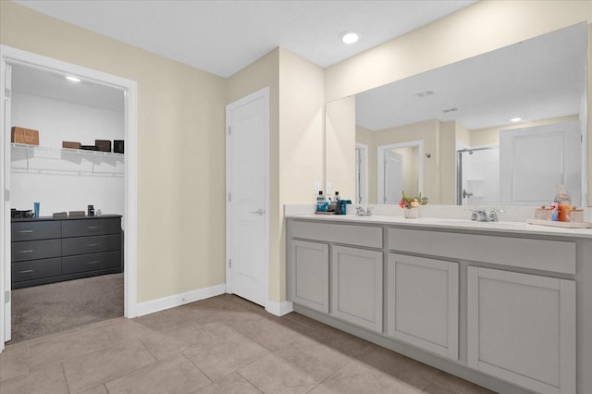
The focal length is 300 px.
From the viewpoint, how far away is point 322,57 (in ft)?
9.65

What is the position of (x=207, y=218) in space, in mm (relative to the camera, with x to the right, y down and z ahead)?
(-979, 241, 3295)

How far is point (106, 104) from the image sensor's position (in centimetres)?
446

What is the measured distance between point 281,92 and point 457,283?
2103 millimetres

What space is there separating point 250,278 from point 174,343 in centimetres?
103

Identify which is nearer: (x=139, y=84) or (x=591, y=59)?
(x=591, y=59)

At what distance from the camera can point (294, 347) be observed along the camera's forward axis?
2.16m

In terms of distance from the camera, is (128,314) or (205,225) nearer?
(128,314)

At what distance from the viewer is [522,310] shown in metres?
1.51

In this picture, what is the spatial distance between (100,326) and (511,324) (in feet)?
9.76

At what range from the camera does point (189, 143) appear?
3.14m

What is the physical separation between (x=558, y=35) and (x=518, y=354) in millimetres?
1884

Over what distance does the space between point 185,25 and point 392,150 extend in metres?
2.04

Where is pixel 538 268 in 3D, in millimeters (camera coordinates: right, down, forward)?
(1201, 354, 1470)

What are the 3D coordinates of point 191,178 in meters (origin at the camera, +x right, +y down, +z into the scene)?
(-1.11, -0.19, 3.17)

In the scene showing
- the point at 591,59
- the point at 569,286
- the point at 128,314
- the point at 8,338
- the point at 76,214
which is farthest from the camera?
the point at 76,214

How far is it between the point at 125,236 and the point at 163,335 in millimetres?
981

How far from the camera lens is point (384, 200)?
2.71 m

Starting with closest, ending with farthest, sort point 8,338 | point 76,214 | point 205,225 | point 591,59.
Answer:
point 591,59 < point 8,338 < point 205,225 < point 76,214

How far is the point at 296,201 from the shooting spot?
290 cm

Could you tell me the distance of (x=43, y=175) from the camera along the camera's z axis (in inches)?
161

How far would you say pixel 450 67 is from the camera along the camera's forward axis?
2.28 metres
